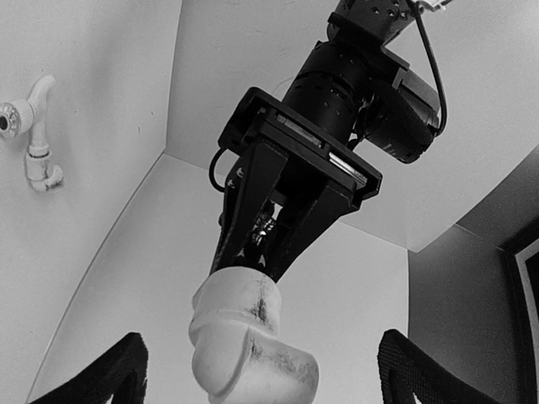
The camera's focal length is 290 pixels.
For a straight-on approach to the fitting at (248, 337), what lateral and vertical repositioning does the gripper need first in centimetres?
0.7 centimetres left / 0.8 centimetres up
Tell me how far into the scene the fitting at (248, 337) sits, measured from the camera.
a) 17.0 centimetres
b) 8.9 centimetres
b
